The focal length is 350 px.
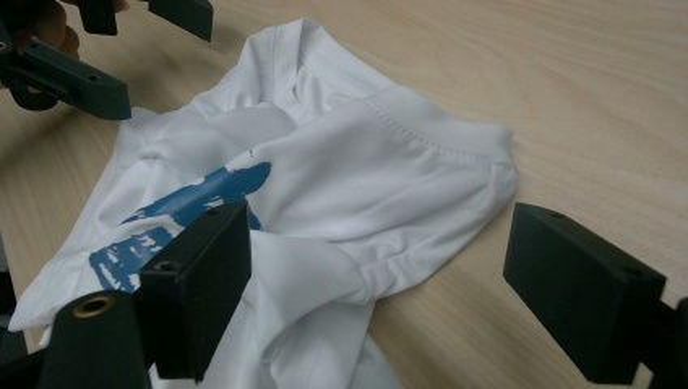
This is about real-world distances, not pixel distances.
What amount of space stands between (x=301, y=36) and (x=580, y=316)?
195 mm

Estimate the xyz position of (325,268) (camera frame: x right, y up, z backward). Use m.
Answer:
(-0.006, -0.023, -0.109)

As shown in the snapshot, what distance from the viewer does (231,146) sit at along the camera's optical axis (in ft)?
0.462

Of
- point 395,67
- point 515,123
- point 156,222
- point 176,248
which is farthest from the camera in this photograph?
point 395,67

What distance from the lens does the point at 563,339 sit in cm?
7.3

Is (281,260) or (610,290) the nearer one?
(610,290)

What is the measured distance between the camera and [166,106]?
0.232 metres

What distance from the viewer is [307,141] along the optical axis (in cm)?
12.8

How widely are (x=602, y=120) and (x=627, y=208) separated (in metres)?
0.037

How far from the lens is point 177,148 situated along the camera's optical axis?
13.3 centimetres

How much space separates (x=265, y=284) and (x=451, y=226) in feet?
0.242

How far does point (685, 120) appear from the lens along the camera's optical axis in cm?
12.6

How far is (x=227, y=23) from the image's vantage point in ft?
0.836

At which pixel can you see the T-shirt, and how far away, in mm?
[382, 201], 132 mm

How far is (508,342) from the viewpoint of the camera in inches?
4.41

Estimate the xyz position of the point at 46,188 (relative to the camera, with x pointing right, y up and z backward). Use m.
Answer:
(-0.196, 0.004, -0.231)

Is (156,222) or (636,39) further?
(636,39)

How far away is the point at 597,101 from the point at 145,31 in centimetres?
32.1
